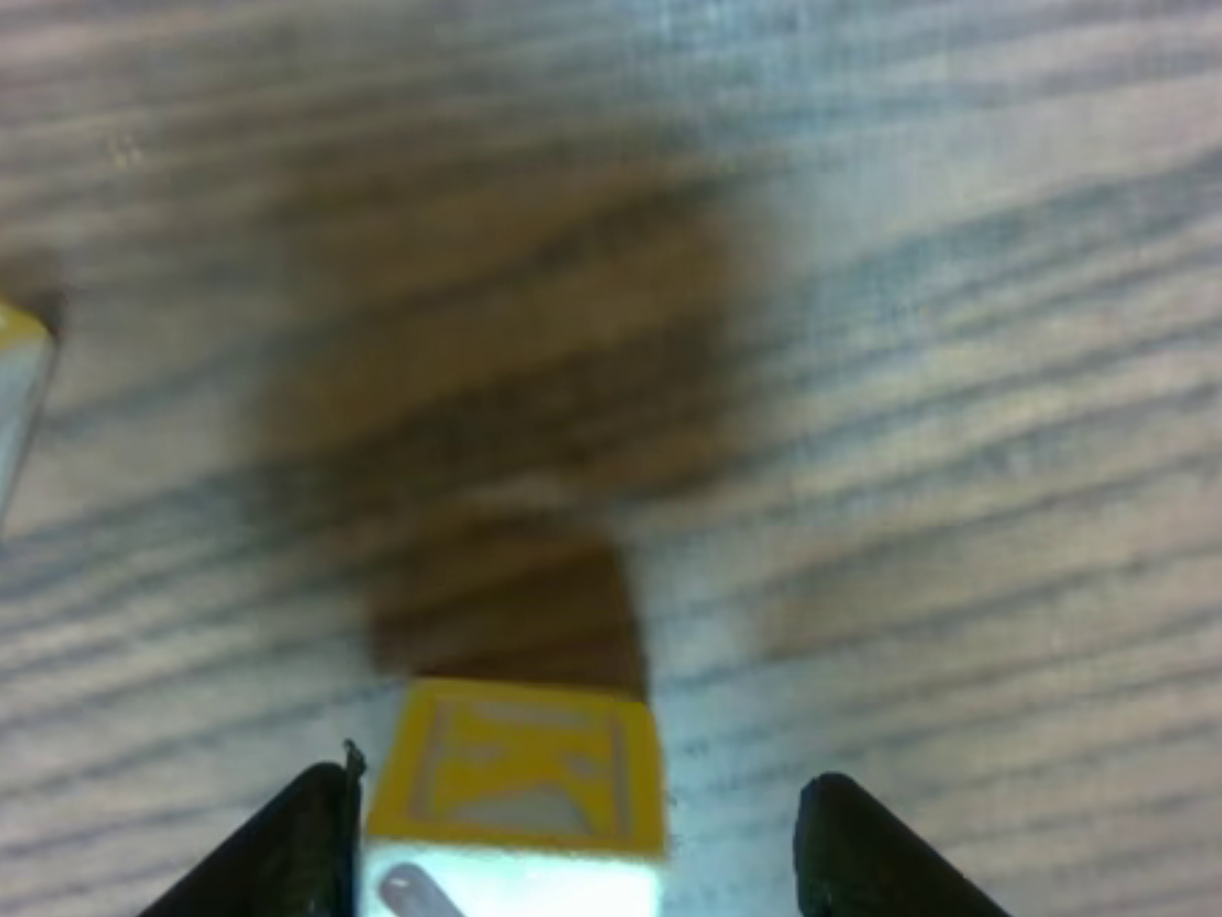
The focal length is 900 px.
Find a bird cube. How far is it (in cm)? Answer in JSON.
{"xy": [516, 821], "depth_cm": 8.4}
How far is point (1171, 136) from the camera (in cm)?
9.4
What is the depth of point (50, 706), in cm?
11.1
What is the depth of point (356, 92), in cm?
9.0
